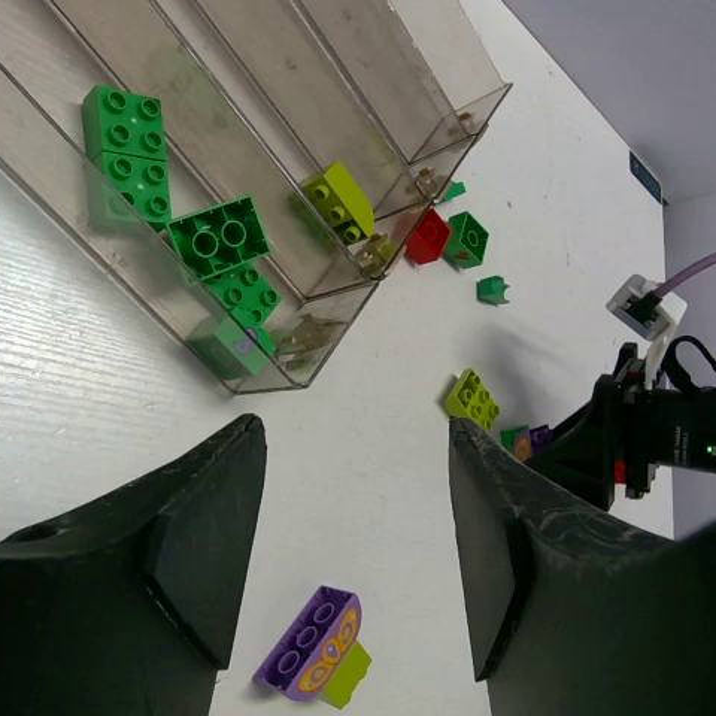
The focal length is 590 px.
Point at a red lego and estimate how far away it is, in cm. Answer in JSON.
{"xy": [428, 239], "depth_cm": 43.4}
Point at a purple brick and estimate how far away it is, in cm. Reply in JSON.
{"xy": [319, 637], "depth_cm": 31.7}
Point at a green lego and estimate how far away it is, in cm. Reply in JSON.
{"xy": [121, 120], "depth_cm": 27.8}
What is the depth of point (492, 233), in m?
0.528
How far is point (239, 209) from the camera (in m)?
0.304
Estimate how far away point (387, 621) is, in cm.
38.8
